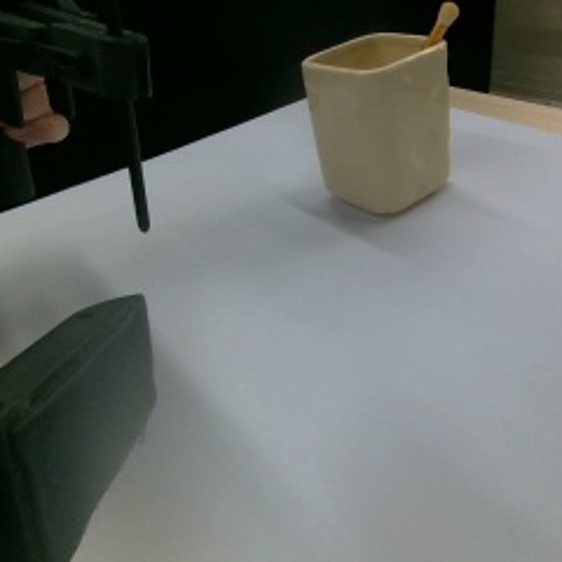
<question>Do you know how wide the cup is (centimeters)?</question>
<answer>9.8 cm</answer>
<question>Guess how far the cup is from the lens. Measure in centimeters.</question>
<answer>33.2 cm</answer>
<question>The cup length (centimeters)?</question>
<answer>13.9 cm</answer>
